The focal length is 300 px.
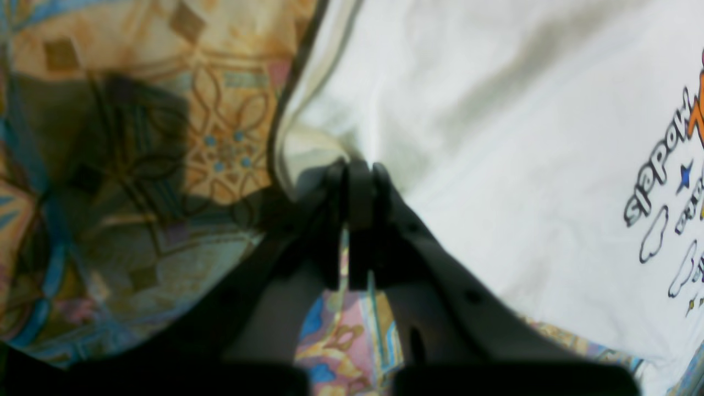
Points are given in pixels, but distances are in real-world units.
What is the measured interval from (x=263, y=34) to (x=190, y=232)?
0.200 feet

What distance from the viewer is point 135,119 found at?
7.7 cm

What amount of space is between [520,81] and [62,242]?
16.4 centimetres

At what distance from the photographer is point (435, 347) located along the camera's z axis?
6.9 cm

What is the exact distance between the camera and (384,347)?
0.461ft

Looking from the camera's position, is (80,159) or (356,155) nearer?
(80,159)

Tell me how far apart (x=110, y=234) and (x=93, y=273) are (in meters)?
0.013

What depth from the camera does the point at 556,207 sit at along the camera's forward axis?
0.155m

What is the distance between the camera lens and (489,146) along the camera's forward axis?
126 mm

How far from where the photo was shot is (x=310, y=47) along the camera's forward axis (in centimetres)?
8.8

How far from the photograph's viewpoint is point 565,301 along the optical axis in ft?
0.594

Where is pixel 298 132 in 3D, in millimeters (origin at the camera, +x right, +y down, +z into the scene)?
(-18, -21, 93)

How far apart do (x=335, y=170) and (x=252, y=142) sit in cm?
2.7

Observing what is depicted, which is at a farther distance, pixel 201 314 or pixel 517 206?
pixel 517 206

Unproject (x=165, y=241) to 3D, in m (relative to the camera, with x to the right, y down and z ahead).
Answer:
(-0.056, 0.012, 0.087)

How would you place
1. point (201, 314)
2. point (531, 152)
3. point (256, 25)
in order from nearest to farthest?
1. point (201, 314)
2. point (256, 25)
3. point (531, 152)

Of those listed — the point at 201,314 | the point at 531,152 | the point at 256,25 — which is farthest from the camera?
the point at 531,152

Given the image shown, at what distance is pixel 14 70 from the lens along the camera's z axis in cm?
6.7

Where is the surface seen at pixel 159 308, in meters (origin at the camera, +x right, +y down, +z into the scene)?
(-0.061, 0.033, 0.092)

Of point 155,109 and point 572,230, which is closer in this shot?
point 155,109

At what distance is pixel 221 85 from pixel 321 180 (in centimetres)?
4.0

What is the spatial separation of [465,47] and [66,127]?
0.401 ft

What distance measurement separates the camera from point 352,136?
0.331 ft
